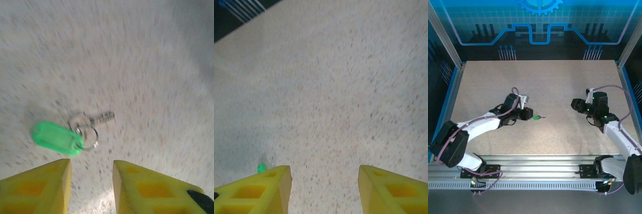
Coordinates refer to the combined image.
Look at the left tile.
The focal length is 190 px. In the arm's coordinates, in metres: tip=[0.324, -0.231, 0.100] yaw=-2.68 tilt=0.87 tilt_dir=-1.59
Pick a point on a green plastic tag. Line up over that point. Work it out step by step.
Green plastic tag: at (57, 138)
Where the gripper would land: (46, 162)
Gap right in the picture ≈ 0.008 m
Gap up in the picture ≈ 0.021 m
Picture right, in the arm's axes = (cos(yaw), sin(yaw)) = (cos(-2.68), sin(-2.68)) = (-0.895, -0.445)
Picture up, in the arm's axes = (-sin(yaw), cos(yaw)) = (0.445, -0.895)
Move = gap right × picture right + gap up × picture up = 0.008 × (-0.895, -0.445) + 0.021 × (0.445, -0.895) = (0.002, -0.022) m
New position = tip + move = (0.324, -0.231) + (0.002, -0.022) = (0.326, -0.253) m
Length of the move = √(0.002² + (-0.022)²) = 0.022 m
Lined up to begin with (within 0.02 m)? 0.022 ≥ 0.02, so no
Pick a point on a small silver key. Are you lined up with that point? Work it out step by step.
Small silver key: at (99, 118)
Where the gripper would land: (46, 162)
Gap right in the picture ≈ 0.053 m
Gap up in the picture ≈ 0.044 m
Picture right, in the arm's axes = (cos(yaw), sin(yaw)) = (cos(-2.68), sin(-2.68)) = (-0.895, -0.445)
Picture up, in the arm's axes = (-sin(yaw), cos(yaw)) = (0.445, -0.895)
Move = gap right × picture right + gap up × picture up = 0.053 × (-0.895, -0.445) + 0.044 × (0.445, -0.895) = (-0.028, -0.063) m
New position = tip + move = (0.324, -0.231) + (-0.028, -0.063) = (0.296, -0.294) m
Length of the move = √((-0.028)² + (-0.063)²) = 0.069 m
Lined up (within 0.02 m)? 0.069 ≥ 0.02, so no
